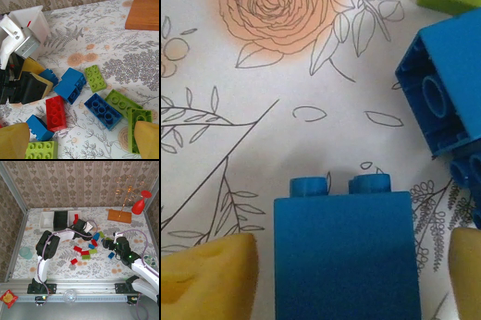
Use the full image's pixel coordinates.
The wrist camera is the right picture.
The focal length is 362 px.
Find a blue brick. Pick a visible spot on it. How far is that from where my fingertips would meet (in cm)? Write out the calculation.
Where the fingertips would meet: at (353, 248), depth ≈ 9.4 cm
Blue brick: at (345, 265), depth ≈ 7.8 cm
Ahead = object depth − fingertip depth = 7.8 − 9.4 = -1.6 cm
Right of the fingertips ≈ -0.2 cm
Down from the fingertips ≈ -0.2 cm
Total distance = √(ahead² + right² + down²) = √((-1.6)² + (-0.2)² + (-0.2)²) = 1.6 cm
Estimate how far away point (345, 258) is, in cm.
7.9
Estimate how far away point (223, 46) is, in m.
0.121
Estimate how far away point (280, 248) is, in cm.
7.9
